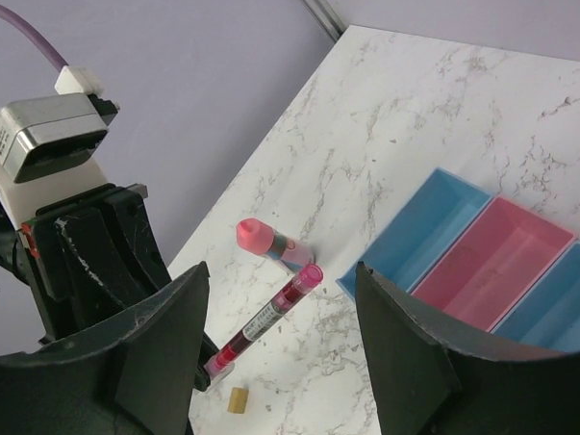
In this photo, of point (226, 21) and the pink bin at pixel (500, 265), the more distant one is point (226, 21).
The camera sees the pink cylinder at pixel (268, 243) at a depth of 48.1 centimeters.
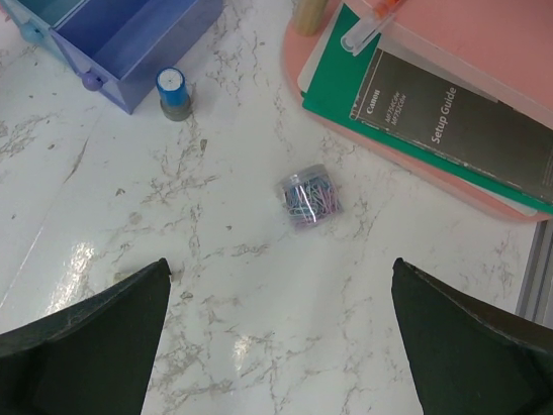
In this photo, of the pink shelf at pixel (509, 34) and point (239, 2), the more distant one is point (239, 2).
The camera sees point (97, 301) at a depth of 10.4 centimeters.
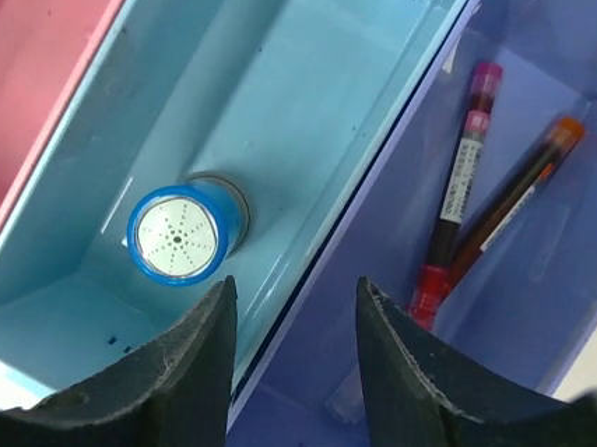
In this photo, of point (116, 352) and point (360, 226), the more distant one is point (360, 226).
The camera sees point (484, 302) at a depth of 20.3 centimeters.
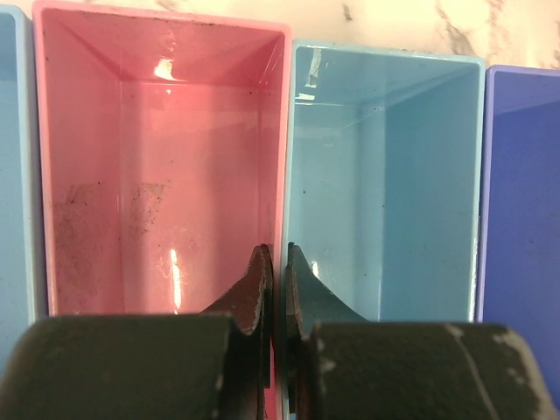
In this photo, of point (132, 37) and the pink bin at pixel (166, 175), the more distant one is the pink bin at pixel (166, 175).
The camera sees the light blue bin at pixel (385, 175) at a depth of 18.7 centimeters.
